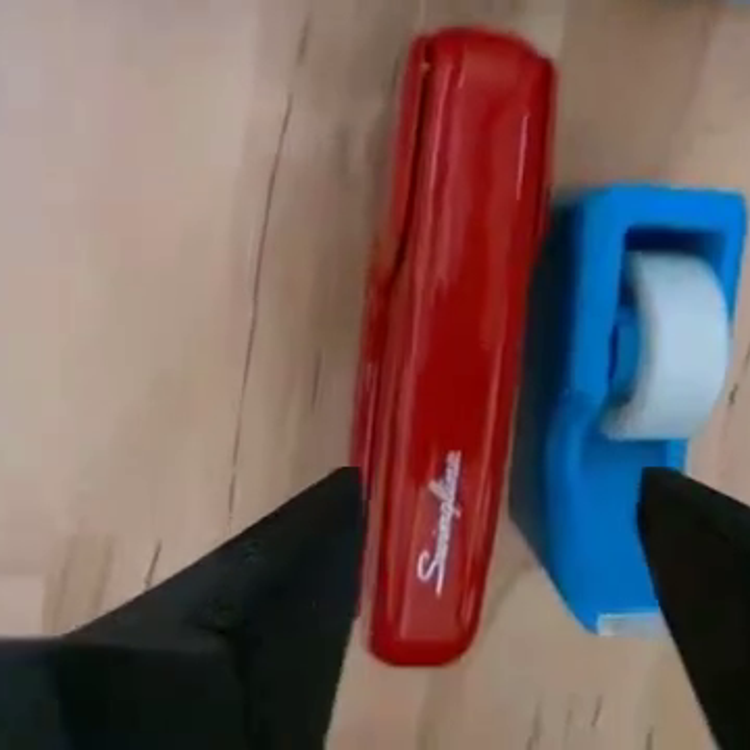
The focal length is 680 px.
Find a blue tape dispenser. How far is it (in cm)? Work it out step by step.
Position in the image: (640, 407)
Edge pixels: (589, 631), (649, 187)
Span in the image = sqrt((649 - 589)^2 + (631 - 187)^2) = 448 px
Physical span: about 11.4 cm
Distance from the camera = focal length * physical span / span in the image = 680 * 11.4 / 448 = 17.3 cm
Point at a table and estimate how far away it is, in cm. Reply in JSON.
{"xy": [44, 313], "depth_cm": 19.7}
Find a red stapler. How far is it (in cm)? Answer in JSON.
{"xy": [451, 332], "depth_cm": 16.4}
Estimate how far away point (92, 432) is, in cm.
20.7
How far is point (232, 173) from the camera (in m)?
0.197
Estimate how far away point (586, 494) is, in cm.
18.3
